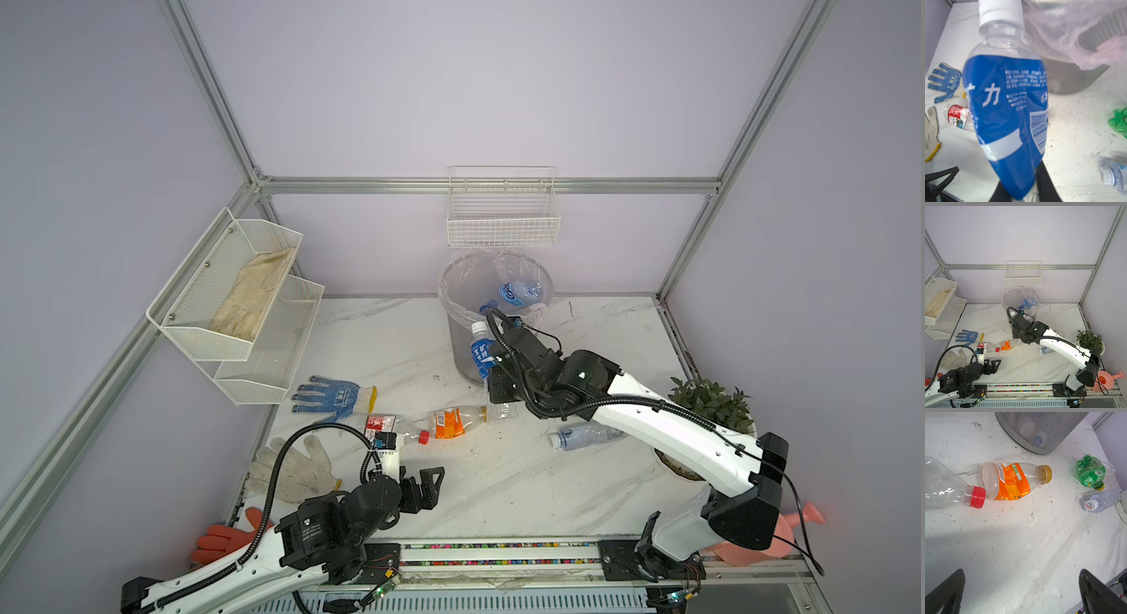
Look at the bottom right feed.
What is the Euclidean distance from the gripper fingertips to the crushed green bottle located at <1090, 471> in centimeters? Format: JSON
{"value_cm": 38.2}
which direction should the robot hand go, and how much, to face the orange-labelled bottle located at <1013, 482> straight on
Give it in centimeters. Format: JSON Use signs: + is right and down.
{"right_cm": -1.7, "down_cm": -3.5}
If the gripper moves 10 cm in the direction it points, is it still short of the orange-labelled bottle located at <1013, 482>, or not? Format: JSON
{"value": true}
